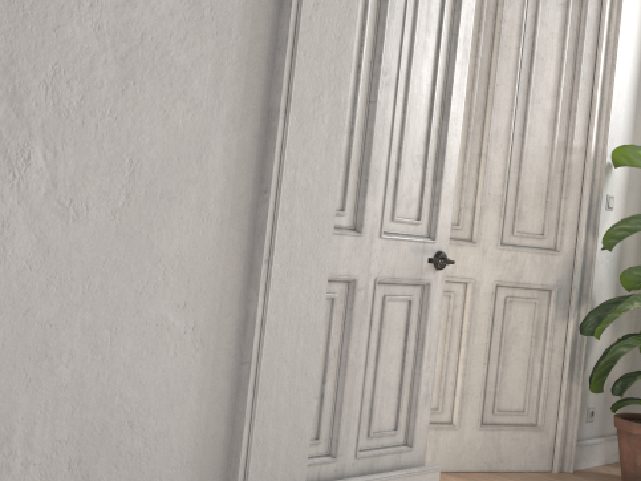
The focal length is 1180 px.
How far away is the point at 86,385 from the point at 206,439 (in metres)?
0.55

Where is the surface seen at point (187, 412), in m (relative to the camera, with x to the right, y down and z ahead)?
(-0.43, 0.55, 3.85)

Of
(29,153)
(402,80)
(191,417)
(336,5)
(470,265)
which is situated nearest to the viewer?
(29,153)

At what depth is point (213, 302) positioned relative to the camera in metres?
3.88

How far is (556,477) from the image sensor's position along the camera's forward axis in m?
5.63

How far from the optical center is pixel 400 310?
15.6 feet

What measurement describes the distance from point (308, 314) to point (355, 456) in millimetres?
672

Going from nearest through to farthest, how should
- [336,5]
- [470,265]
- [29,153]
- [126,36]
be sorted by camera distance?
1. [29,153]
2. [126,36]
3. [336,5]
4. [470,265]

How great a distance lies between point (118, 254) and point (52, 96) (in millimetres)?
528

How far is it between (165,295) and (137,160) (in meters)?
0.44

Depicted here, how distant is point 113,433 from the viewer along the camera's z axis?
11.9 ft

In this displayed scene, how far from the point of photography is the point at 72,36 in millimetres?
3358

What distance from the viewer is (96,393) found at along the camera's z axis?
3558 mm

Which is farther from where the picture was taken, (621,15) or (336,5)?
(621,15)

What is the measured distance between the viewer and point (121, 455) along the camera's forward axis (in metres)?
3.66

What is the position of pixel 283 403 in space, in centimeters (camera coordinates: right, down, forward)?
(-13, 57, 420)

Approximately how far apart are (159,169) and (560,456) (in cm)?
299

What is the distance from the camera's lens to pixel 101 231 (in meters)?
3.51

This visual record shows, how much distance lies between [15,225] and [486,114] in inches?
109

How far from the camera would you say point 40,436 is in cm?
342

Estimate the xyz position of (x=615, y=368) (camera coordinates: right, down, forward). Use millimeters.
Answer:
(1548, 672, 6156)

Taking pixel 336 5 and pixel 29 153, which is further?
pixel 336 5

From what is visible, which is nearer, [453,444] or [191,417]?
[191,417]
